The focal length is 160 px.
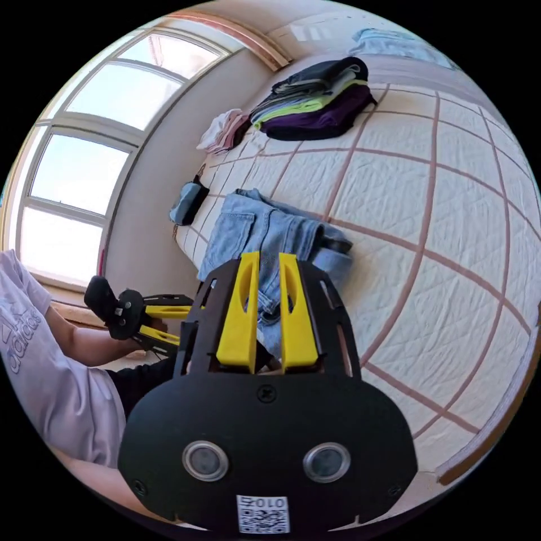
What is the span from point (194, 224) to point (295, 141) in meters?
0.625

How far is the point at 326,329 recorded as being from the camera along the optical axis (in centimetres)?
7.1

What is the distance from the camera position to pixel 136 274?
1.124 m

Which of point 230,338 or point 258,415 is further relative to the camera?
point 230,338

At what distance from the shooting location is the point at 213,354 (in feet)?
0.203

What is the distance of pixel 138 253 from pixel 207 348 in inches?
59.86

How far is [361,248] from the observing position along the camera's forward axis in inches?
9.28

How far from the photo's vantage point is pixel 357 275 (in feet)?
0.764

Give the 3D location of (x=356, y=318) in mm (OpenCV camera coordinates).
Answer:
(130, 63, 222)

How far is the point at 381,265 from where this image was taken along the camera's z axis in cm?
21.1

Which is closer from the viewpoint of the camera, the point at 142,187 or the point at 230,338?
the point at 230,338

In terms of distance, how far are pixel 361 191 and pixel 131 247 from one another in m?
1.554

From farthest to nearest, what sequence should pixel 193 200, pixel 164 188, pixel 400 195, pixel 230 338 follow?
pixel 164 188 > pixel 193 200 > pixel 400 195 > pixel 230 338

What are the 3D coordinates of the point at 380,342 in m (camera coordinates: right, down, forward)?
(0.159, 0.095, 0.190)

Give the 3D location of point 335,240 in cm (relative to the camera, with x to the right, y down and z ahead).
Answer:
(9.3, -5.5, 22.3)

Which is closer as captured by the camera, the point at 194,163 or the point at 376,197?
the point at 376,197

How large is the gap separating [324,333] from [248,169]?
0.636 meters

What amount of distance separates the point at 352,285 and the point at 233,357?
8.98 inches

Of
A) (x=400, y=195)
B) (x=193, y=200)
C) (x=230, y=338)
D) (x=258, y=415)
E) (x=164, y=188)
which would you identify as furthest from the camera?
(x=164, y=188)

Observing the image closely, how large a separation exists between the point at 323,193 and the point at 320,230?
0.441 feet

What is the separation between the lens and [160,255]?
1.187 meters

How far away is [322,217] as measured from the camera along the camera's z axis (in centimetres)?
29.3

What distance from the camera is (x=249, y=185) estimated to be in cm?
48.5
